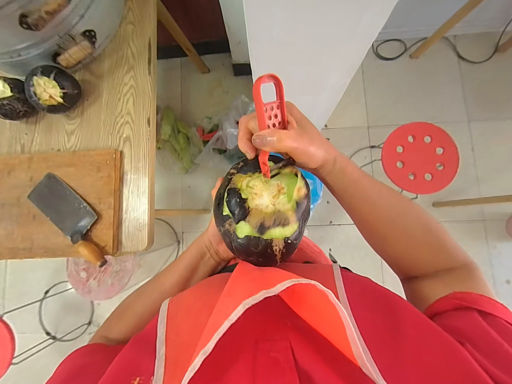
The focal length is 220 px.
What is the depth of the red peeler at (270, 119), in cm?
23.2
